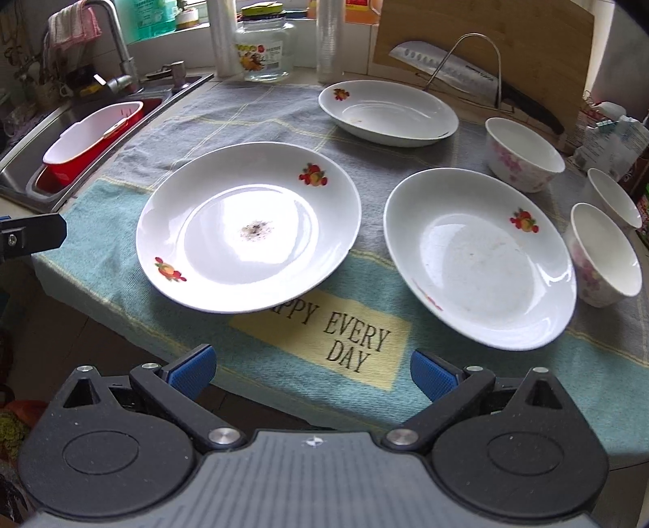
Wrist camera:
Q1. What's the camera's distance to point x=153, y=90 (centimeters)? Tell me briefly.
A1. The z-distance from the camera to point x=153, y=90 is 49.9 cm.

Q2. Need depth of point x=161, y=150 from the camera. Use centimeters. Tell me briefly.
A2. From the lens, point x=161, y=150 is about 33.1 cm away.

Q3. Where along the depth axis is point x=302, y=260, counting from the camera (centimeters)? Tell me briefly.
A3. The z-distance from the camera to point x=302, y=260 is 22.1 cm.

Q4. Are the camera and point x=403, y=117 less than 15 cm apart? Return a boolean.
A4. False

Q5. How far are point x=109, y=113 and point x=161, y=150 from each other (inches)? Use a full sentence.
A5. A string stretched from point x=109, y=113 to point x=161, y=150 would measure 12.3 in.

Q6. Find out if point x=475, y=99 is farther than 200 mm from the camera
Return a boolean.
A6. True

